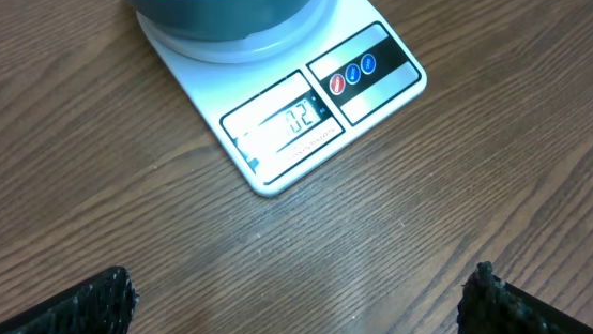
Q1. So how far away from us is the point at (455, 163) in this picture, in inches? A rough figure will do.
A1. It's about 10 in away.

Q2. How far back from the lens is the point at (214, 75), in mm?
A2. Close to 244 mm.

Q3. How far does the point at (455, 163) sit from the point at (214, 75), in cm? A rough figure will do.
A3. Straight line: 18 cm.

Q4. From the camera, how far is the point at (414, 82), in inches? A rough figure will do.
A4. Approximately 10 in.

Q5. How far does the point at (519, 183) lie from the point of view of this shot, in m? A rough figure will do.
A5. About 0.25 m from the camera.

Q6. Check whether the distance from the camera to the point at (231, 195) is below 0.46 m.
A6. Yes

